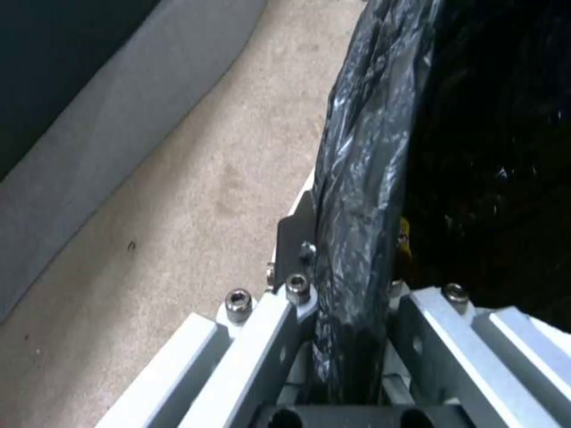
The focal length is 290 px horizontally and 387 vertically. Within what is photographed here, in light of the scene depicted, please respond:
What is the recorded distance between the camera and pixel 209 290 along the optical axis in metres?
0.454

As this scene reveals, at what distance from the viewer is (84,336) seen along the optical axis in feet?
1.563

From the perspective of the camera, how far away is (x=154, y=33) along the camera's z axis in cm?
53.5

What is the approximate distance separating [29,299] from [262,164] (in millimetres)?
474

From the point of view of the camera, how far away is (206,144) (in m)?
0.608

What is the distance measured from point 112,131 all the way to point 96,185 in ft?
0.295

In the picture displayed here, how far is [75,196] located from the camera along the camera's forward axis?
54.4 centimetres

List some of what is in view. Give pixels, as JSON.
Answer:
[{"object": "black bag liner", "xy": [363, 195]}]

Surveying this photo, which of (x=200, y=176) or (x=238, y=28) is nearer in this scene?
(x=200, y=176)

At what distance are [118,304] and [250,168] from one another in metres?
0.286

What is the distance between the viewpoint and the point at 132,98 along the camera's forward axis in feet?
1.798

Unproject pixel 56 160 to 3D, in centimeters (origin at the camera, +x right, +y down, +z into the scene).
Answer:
(-38.8, -7.1, 49.0)

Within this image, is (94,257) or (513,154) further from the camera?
(94,257)

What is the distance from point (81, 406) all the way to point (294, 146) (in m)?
0.462

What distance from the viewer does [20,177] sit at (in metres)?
0.457

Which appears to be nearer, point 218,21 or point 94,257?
point 94,257

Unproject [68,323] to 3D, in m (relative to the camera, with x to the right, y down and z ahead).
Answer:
(-0.371, 0.139, 0.495)

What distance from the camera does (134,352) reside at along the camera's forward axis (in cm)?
44.0
